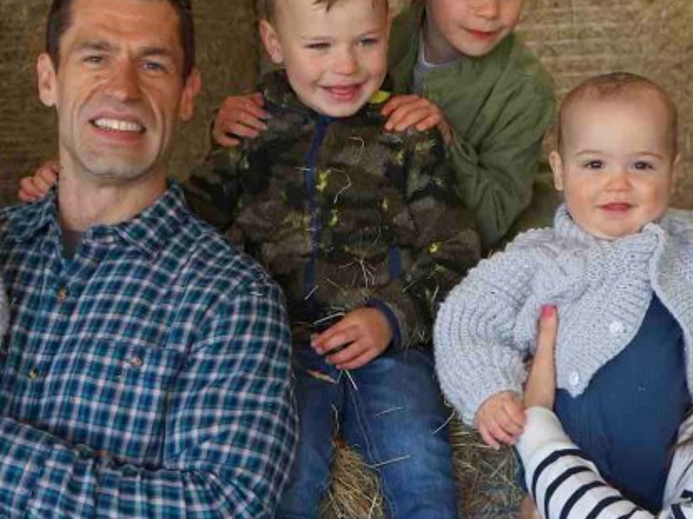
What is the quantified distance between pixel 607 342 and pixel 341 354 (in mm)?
427

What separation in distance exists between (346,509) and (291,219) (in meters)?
0.52

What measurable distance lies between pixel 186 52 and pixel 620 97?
0.71 m

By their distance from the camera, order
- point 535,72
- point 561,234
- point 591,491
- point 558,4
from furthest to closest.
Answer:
point 558,4
point 535,72
point 561,234
point 591,491

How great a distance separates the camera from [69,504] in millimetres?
1964

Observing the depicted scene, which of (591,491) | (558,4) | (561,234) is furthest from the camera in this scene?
(558,4)

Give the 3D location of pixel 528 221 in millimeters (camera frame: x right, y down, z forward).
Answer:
(356, -75, 2881)

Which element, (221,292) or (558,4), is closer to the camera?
(221,292)

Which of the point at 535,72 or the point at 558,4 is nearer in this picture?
the point at 535,72

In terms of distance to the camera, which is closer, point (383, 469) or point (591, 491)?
point (591, 491)

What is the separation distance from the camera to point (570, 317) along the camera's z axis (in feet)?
7.17

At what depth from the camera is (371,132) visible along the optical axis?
8.41 ft

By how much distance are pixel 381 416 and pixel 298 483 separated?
18 cm

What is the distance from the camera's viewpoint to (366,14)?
252cm

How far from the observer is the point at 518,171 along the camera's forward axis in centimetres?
277

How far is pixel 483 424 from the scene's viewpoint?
2133mm

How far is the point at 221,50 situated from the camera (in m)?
3.81

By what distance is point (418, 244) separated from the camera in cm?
252

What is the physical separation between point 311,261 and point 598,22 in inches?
59.2

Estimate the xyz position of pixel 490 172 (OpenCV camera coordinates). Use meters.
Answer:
(0.27, -0.16, 2.75)

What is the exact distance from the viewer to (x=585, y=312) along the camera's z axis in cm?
218

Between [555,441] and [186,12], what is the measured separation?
95 cm

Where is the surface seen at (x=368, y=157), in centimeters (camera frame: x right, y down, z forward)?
(4, -17, 254)
